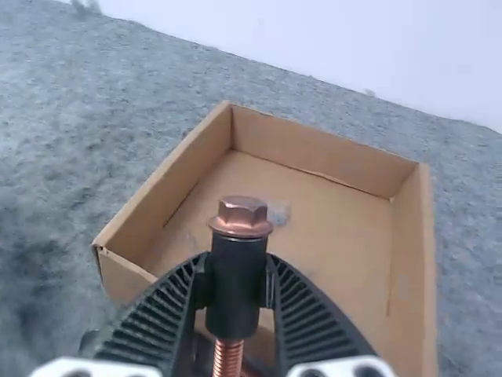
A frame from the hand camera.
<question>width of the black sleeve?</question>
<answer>0.018 m.</answer>
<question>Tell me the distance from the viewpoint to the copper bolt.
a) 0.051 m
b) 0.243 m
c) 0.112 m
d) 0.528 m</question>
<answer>c</answer>
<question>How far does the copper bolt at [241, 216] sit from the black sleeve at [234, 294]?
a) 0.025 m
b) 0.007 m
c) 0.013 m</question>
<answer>a</answer>
